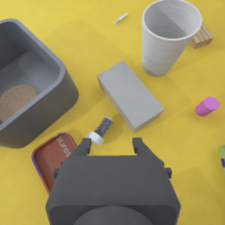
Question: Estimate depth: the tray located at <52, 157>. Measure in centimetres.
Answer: about 27.3 centimetres

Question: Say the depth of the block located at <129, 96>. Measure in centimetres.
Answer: about 26.4 centimetres

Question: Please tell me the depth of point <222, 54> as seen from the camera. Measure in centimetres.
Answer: about 33.3 centimetres

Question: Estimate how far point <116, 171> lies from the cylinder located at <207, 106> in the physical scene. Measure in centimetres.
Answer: about 22.2 centimetres

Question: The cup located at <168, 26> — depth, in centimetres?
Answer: about 28.2 centimetres

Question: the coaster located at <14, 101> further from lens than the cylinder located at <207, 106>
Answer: yes

